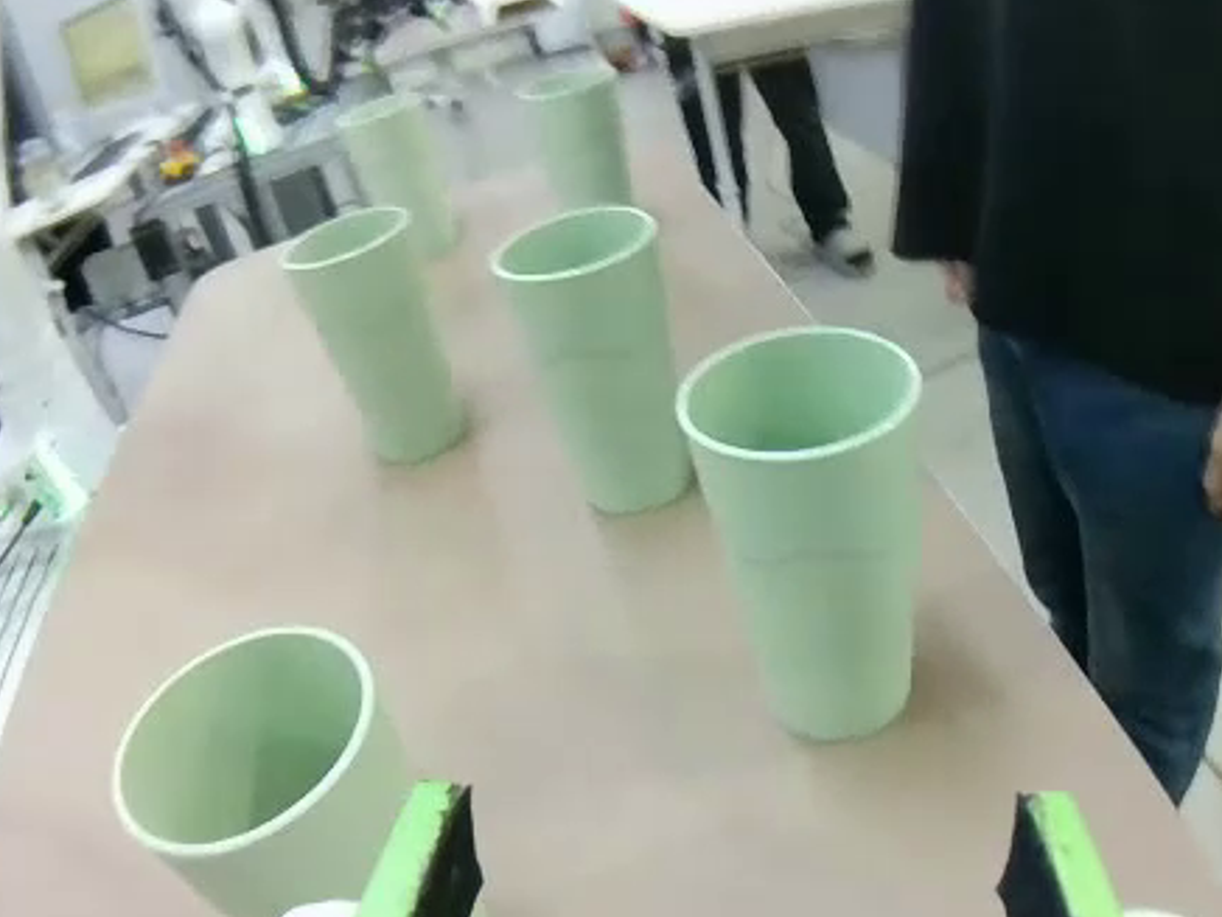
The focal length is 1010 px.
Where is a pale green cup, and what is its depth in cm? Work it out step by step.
Location: (797, 419)
Opposite edges: (800, 329), (800, 733)
Apparent size = 733 - 329 = 404 px
Actual size ≈ 17.5 cm
Depth = focal length · actual size / apparent size = 1010 · 17.5 / 404 = 43.8 cm
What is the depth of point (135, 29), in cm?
265.5
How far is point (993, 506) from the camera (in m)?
1.955
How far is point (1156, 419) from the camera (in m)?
0.687
